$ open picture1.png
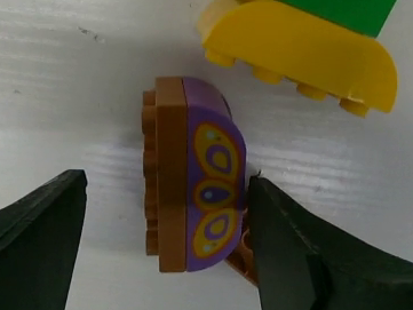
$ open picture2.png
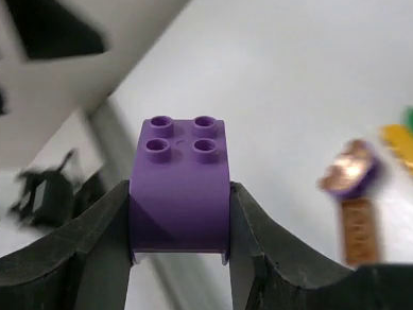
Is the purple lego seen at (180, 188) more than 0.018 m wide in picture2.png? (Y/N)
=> Y
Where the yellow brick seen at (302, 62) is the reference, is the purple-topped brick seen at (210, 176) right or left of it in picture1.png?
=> left
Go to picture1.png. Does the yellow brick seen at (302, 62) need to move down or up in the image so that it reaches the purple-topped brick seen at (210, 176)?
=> down
